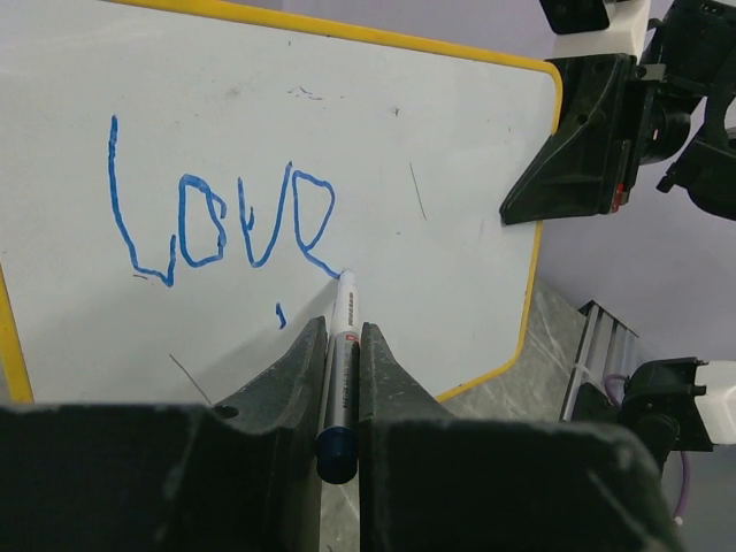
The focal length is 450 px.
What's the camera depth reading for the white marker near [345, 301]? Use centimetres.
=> Approx. 17.1 centimetres
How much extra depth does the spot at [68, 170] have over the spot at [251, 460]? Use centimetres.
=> Approx. 8.0 centimetres
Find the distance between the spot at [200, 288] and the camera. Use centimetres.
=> Approx. 16.3 centimetres
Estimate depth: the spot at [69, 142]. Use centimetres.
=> Approx. 12.7 centimetres
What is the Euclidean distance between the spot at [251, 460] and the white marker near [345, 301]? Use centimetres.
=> Approx. 12.3 centimetres
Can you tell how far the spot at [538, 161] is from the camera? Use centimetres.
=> Approx. 28.0 centimetres
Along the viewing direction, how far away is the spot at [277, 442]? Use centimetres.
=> Approx. 6.2 centimetres
